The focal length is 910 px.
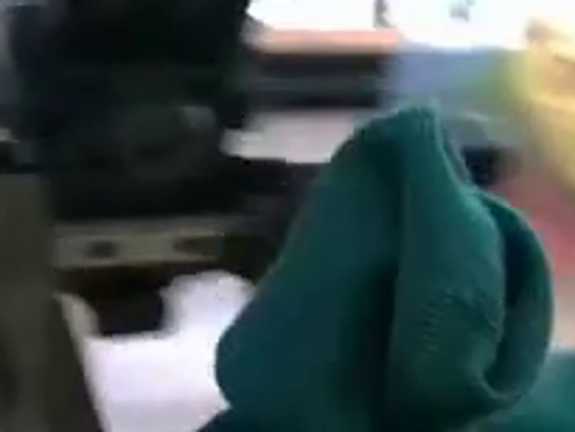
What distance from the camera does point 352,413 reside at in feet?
0.28

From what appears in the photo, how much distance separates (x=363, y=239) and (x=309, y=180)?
0.394ft

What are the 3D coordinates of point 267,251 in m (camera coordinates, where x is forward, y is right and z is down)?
(0.219, -0.005, 0.009)

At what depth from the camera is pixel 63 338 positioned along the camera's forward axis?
170mm

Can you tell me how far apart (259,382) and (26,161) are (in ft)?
0.42

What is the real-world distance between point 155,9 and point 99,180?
0.129ft

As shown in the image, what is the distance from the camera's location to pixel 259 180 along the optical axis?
0.22 m

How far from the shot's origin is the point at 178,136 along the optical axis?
0.21 m

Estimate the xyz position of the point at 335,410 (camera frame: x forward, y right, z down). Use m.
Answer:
(0.086, 0.004, 0.018)

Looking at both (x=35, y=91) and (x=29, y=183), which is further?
(x=35, y=91)

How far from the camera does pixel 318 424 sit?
0.09m

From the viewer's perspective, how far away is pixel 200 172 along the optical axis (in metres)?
0.21

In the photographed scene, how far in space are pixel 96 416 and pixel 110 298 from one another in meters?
0.06

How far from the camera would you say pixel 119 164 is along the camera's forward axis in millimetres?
205

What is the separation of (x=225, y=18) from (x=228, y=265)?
57mm

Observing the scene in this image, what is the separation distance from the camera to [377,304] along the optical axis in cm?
8.8

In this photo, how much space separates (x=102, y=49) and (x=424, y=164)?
0.408ft

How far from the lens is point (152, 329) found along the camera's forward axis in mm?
234

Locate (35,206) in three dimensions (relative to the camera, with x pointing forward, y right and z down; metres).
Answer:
(0.176, -0.048, -0.002)
